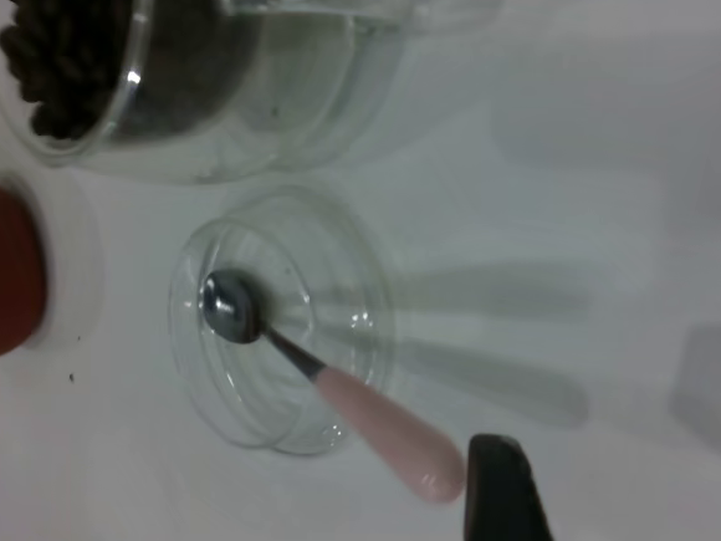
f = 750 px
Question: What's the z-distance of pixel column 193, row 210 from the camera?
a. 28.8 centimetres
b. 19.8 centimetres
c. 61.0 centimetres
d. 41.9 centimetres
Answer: a

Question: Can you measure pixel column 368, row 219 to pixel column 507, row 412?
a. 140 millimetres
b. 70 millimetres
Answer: b

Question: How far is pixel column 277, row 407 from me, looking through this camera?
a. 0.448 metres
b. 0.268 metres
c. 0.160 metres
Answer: b

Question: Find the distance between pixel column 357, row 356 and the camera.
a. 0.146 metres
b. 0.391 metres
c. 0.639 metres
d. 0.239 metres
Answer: d

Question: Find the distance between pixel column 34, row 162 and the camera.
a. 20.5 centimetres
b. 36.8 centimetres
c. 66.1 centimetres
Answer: b

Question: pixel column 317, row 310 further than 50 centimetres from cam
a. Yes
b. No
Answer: b

